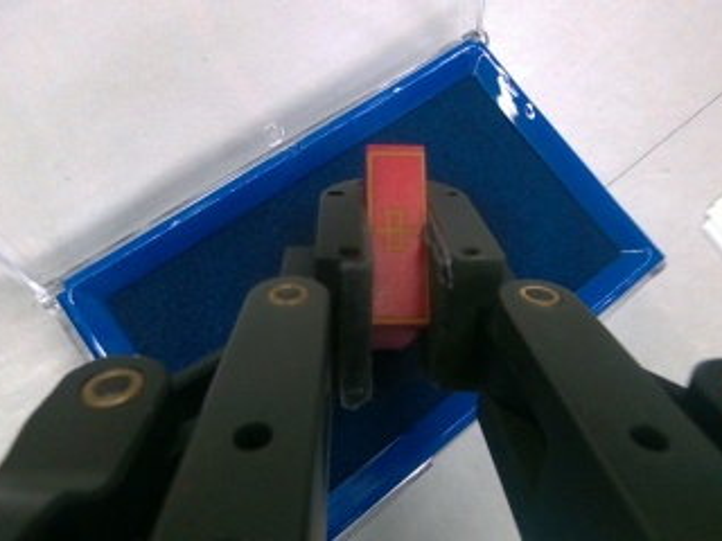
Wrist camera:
distance camera the point at (323, 48)
Measure in centimeters. -> 15.5
Need depth of the point at (371, 100) from the camera. Measure in centimeters. -> 13.0
How long would a straight line from the point at (371, 100) to the point at (359, 237) be, in centimeters? -> 5.4
How far does the camera sit from the point at (359, 237), in centimeters? -> 9.4
